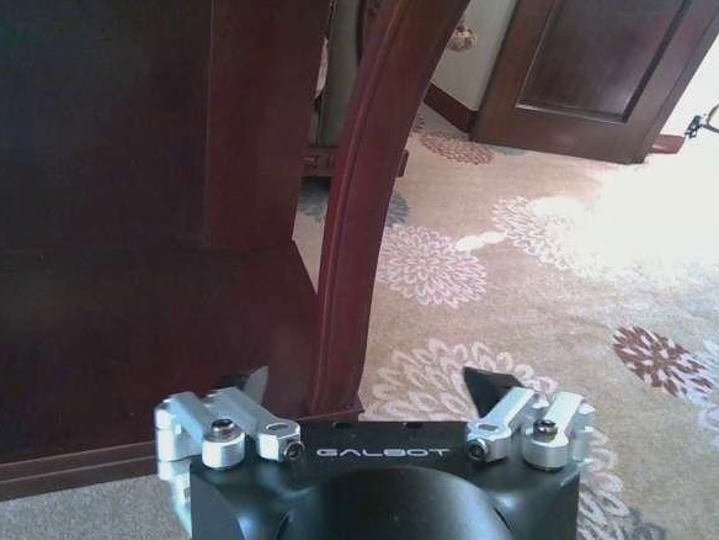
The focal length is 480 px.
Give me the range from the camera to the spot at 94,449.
0.506 m.

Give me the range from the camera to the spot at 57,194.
0.663 m.

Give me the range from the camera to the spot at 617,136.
1.968 m.

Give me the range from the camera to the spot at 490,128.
1.819 m.

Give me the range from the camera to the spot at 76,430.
0.514 m.

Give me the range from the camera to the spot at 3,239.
0.670 m.

